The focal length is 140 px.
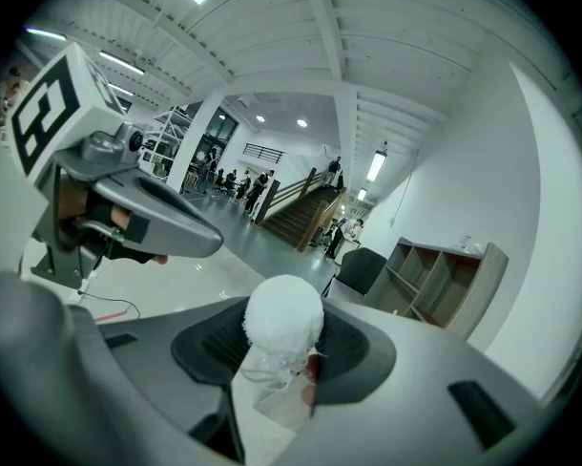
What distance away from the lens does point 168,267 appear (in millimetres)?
1220

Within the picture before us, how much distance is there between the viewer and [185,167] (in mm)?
2241

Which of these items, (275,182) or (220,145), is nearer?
(275,182)

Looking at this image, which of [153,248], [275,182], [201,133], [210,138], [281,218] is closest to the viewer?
[153,248]

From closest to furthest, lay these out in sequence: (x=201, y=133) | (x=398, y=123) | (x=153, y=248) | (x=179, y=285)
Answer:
1. (x=153, y=248)
2. (x=179, y=285)
3. (x=398, y=123)
4. (x=201, y=133)

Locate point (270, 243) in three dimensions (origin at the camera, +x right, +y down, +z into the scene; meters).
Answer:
(-0.405, 0.218, 2.808)

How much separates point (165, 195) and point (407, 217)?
6.222 feet

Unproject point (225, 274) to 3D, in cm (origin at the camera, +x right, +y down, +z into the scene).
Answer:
(-81.9, 52.7, 167.6)

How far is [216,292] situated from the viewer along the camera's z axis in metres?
1.330

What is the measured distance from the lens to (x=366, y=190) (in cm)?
392.0

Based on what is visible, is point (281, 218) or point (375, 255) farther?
point (281, 218)

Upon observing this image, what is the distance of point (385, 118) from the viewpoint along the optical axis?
4.866ft

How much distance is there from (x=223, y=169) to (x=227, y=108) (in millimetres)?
2828

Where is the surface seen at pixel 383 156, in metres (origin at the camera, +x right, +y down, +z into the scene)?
(1.442, -1.184, 1.858)

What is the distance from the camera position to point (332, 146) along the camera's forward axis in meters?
5.449

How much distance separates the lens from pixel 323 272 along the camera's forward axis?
8.776ft

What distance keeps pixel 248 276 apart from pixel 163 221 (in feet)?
5.502

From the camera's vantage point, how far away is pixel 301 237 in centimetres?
362.9

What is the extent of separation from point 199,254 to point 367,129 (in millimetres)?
2831

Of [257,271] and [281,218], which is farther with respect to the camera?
[281,218]

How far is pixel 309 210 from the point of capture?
14.358 feet

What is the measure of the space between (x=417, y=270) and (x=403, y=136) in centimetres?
209.3

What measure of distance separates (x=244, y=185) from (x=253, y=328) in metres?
5.983
